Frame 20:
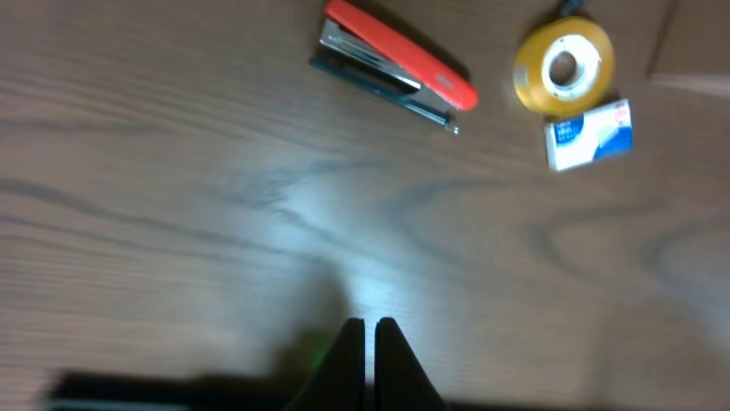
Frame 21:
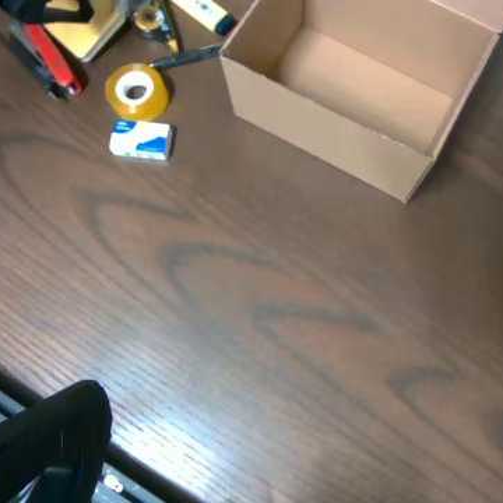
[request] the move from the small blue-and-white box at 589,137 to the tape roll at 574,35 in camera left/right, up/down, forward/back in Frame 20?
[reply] Left: 2.2 cm; up: 5.5 cm; back: 2.3 cm
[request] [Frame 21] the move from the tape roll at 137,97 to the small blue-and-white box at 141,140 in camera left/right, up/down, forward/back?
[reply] Right: 1.3 cm; down: 4.8 cm; back: 2.1 cm
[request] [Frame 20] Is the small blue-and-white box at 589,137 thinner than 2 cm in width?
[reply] Nope
